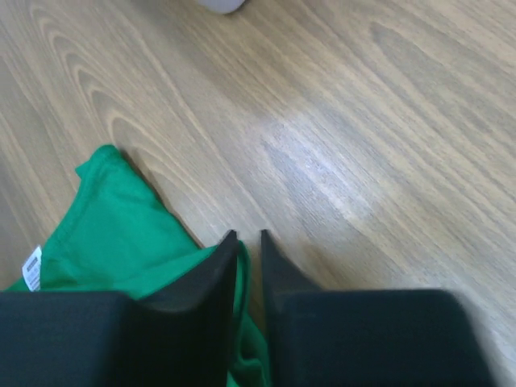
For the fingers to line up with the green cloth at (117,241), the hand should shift 97 millimeters to the left.
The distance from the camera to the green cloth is 229 millimeters.
